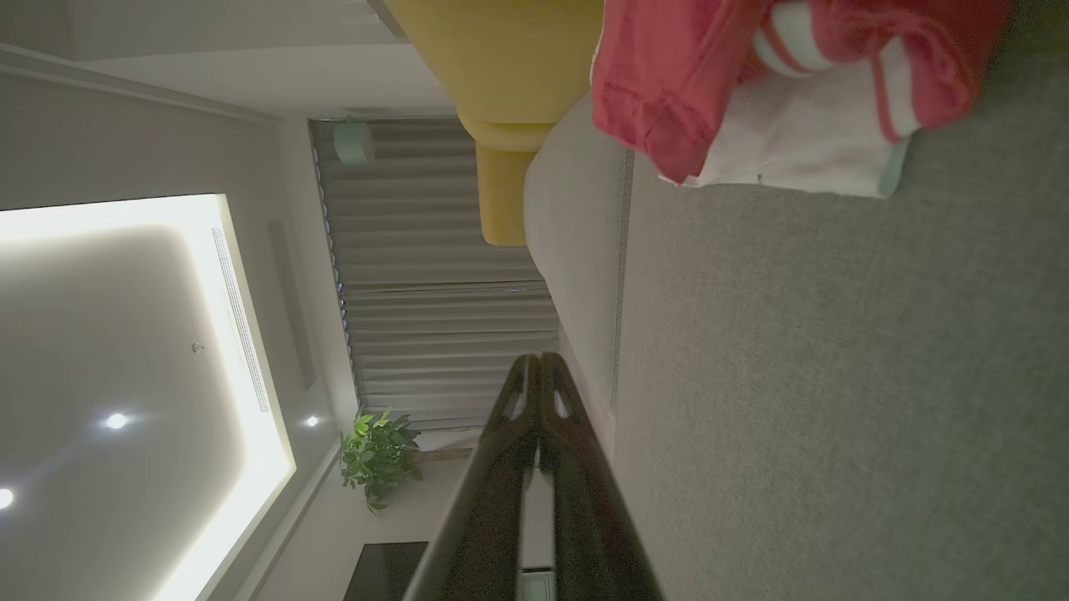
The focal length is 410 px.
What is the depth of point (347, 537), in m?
3.082
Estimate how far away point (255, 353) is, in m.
2.990
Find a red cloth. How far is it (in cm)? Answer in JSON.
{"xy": [658, 88], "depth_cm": 12.6}
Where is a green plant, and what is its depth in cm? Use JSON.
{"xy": [380, 445], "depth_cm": 336.5}
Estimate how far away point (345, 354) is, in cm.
390.9
